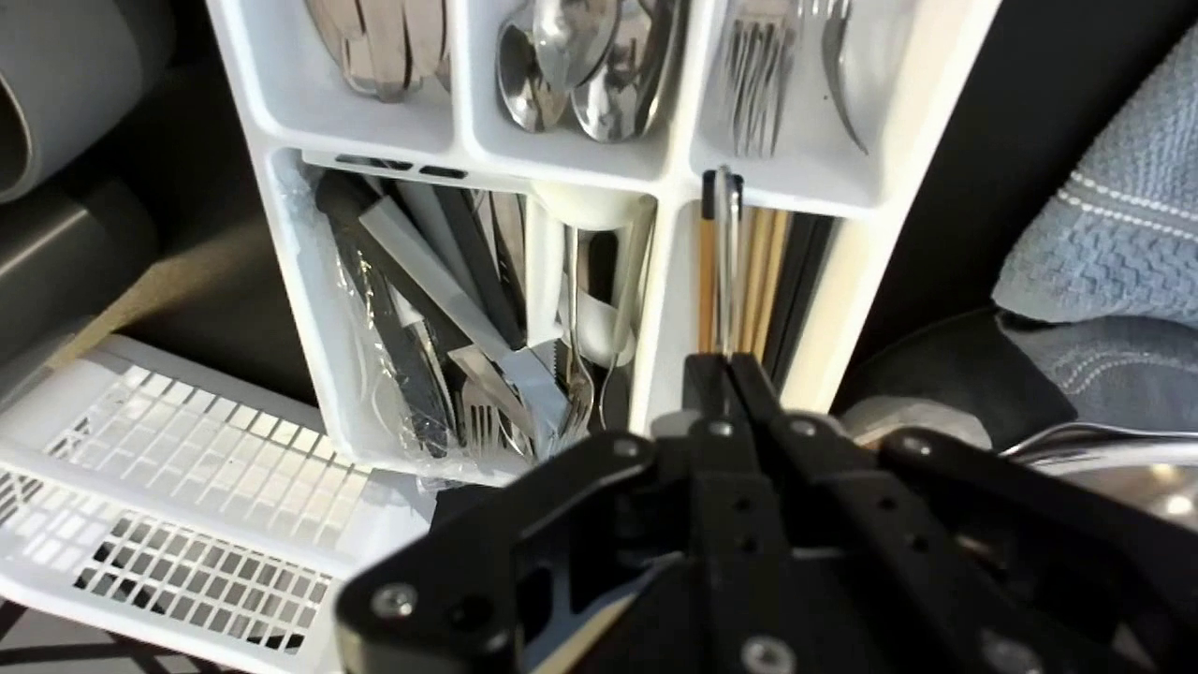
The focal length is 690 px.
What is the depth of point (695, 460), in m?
0.12
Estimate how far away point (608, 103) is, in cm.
28.7
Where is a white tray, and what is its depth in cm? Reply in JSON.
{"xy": [193, 522], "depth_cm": 38.1}
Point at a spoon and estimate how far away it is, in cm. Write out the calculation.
Location: (584, 40)
Opposite edges: (534, 45), (608, 45)
Size in pixels = 608 - 534 = 74 px
Physical size ≈ 3.0 cm
Depth = focal length × physical size / size in pixels = 690 × 3.0 / 74 = 28.0 cm
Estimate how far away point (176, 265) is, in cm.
41.2
